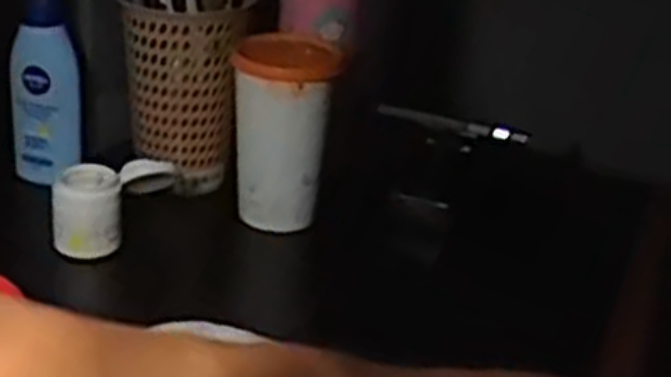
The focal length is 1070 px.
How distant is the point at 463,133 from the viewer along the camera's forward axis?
0.805 meters

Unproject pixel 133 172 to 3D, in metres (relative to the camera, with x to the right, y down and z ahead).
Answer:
(-0.134, -0.011, 0.705)

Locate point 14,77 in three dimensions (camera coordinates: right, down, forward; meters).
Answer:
(-0.231, -0.080, 0.760)

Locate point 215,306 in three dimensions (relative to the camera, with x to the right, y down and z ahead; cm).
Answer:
(-9.7, 9.5, 86.0)

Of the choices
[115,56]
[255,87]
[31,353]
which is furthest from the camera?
[115,56]

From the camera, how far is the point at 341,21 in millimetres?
775

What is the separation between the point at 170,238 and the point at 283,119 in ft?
0.609

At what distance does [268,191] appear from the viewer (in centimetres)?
73.5

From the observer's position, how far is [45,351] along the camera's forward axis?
0.247 meters

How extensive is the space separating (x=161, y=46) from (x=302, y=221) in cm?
15.5

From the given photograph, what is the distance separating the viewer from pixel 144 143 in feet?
2.572

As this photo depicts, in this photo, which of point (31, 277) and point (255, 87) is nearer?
point (255, 87)

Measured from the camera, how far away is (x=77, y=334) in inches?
10.18

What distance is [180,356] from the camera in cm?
26.9

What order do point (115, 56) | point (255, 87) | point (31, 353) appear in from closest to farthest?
1. point (31, 353)
2. point (255, 87)
3. point (115, 56)

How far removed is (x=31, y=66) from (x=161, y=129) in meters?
0.102

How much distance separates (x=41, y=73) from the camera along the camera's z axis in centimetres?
74.9

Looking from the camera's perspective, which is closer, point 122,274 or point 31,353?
point 31,353

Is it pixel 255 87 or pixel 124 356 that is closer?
pixel 124 356

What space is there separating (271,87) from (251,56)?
0.131 feet

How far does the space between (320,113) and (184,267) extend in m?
0.217

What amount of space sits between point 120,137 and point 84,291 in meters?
0.156

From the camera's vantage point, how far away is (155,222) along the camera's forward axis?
32.82 inches
